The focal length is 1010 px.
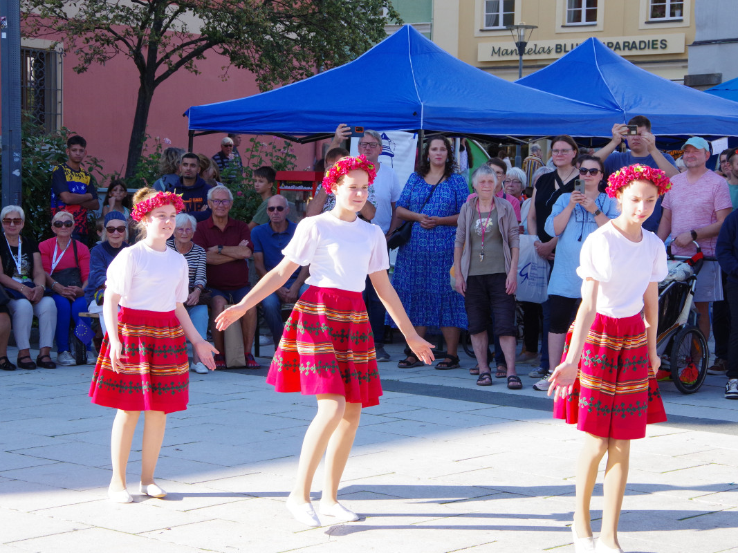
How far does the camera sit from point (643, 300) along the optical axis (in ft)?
14.9

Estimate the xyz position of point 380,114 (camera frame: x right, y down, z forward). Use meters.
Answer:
(0.11, -1.58, 9.86)

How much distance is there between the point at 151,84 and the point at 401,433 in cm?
1395

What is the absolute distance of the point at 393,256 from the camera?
34.4 feet

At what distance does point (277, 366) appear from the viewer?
4.80m

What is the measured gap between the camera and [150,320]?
16.7ft

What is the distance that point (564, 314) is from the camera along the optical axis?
27.1 ft

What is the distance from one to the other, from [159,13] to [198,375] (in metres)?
10.1

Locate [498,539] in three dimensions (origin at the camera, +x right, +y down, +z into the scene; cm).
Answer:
(56, 115, 441)

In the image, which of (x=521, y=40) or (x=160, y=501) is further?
(x=521, y=40)

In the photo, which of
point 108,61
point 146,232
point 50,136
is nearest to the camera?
point 146,232

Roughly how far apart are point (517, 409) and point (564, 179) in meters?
2.31

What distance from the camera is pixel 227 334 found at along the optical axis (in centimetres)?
946

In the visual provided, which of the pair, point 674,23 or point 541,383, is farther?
point 674,23

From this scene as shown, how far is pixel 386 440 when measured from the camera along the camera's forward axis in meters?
6.39

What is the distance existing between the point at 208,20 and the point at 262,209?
8107 millimetres

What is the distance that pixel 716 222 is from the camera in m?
8.70

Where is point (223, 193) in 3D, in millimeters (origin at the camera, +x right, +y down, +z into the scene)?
(-1412, -800, 9808)

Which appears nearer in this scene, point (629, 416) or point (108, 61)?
point (629, 416)

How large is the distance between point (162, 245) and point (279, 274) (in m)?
0.78

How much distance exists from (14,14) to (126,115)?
11.4 metres

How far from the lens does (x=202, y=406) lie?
757 cm

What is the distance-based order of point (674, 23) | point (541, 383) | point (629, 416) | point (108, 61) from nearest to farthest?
point (629, 416) < point (541, 383) < point (108, 61) < point (674, 23)
